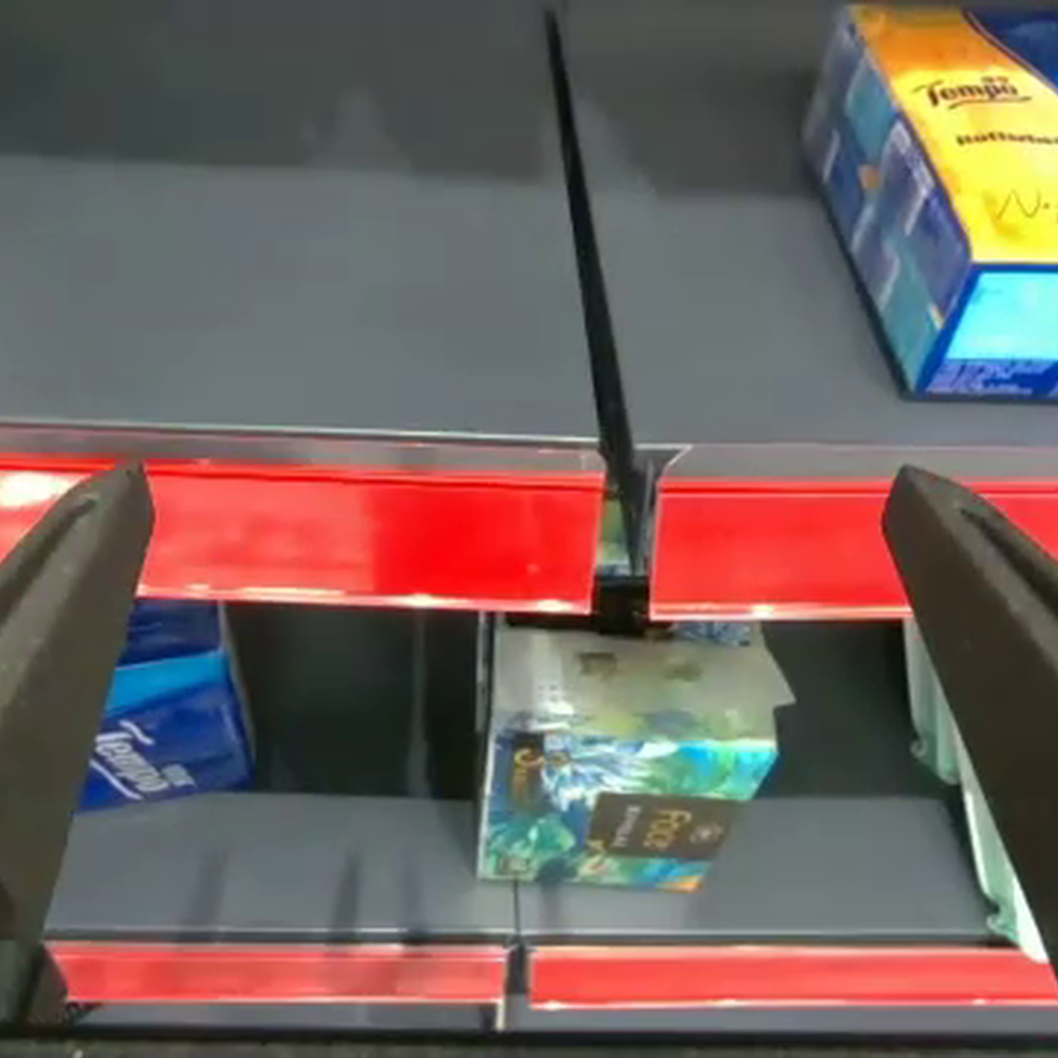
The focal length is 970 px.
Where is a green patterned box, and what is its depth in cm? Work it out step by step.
Position in the image: (630, 762)
Endpoints: (488, 749), (770, 766)
Span in pixels = sqrt((770 - 488)^2 + (766 - 749)^2) = 283 px
Real span ≈ 13.3 cm
Distance = focal length * real span / span in pixels = 970 * 13.3 / 283 = 45.6 cm
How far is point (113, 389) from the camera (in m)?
0.267
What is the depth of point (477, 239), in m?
0.318
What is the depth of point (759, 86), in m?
0.394
